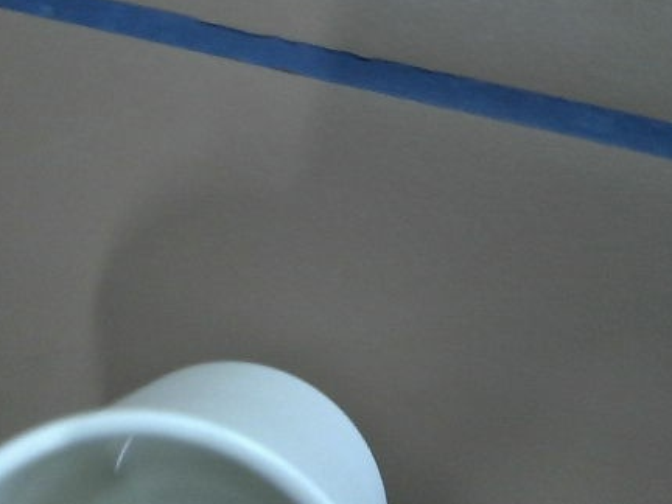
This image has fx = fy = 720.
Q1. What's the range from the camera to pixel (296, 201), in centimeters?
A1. roughly 21.4 centimeters

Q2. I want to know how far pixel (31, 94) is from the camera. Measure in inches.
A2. roughly 8.5 inches

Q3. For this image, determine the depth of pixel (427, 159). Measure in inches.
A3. roughly 8.2 inches

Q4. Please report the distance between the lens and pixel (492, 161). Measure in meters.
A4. roughly 0.208 meters

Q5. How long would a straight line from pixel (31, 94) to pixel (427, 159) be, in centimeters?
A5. roughly 12.3 centimeters

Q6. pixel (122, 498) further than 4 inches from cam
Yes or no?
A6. yes

